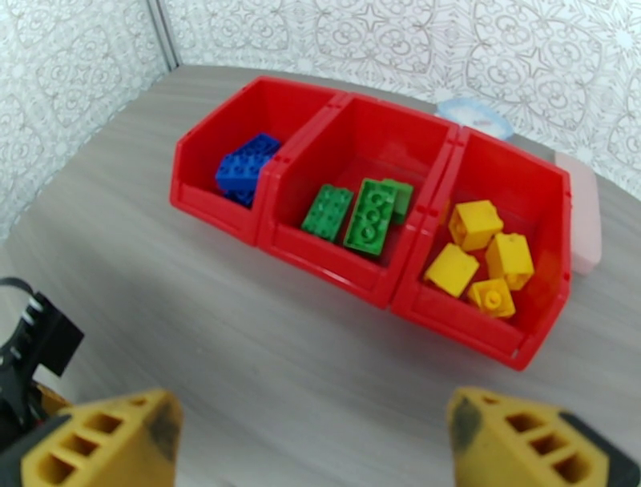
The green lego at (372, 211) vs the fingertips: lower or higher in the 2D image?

In the 2D image, the green lego at (372, 211) appears higher than the fingertips.

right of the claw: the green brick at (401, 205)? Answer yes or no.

yes

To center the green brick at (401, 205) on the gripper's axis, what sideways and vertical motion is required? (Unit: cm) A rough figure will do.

Aligning the claw with the green brick at (401, 205) in the gripper's own frame takes 8 cm right and 2 cm down.

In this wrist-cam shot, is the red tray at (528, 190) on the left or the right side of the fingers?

Compared with the jaws, the red tray at (528, 190) is off to the right.

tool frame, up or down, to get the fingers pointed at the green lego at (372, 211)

To aim directly at the green lego at (372, 211), the end effector must shift, in its own frame, down.

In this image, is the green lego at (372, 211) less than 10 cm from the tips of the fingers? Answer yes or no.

no

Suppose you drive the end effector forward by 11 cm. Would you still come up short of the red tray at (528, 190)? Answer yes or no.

yes

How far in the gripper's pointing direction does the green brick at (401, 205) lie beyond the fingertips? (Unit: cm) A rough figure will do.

The forward offset of the green brick at (401, 205) from the gripper's fingertips along the gripper's pointing direction is 23 cm.

